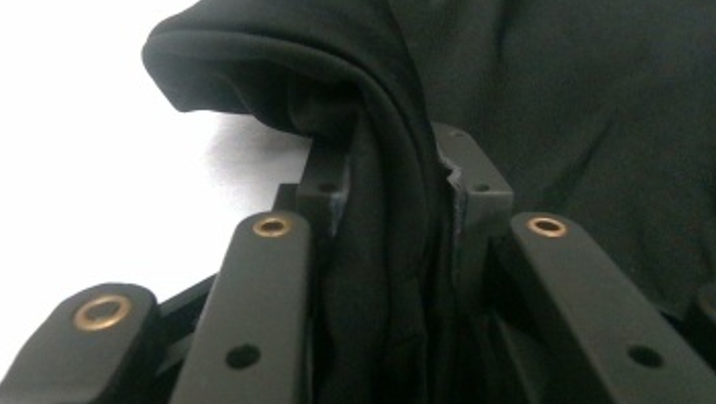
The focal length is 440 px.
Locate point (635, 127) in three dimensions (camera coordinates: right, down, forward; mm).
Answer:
(111, -30, 177)

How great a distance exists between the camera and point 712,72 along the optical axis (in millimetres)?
189

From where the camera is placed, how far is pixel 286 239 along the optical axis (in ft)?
0.251

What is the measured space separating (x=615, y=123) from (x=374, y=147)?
130 mm

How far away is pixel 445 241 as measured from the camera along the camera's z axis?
0.090 m

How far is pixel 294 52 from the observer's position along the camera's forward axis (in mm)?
91

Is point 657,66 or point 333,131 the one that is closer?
point 333,131

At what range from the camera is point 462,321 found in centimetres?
8.6

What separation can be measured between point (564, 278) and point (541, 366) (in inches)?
0.55

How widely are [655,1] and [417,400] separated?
207 mm

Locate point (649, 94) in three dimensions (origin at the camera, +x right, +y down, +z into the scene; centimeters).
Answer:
(12.1, -4.4, 18.2)

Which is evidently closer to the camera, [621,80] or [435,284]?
[435,284]

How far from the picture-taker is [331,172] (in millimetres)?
94

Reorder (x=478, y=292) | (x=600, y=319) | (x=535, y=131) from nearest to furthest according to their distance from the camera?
(x=600, y=319) → (x=478, y=292) → (x=535, y=131)

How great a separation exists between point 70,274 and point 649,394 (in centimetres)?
12.5

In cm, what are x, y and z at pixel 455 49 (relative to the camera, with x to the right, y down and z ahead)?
(3.7, -5.8, 16.8)

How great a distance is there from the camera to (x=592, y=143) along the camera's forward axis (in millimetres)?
171

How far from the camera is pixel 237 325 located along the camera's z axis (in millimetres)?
60

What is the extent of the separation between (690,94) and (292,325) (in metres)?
0.204

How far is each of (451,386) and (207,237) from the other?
8.0 centimetres

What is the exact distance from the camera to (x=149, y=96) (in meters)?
0.142

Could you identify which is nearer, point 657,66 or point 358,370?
point 358,370

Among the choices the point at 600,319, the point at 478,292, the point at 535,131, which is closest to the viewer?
the point at 600,319
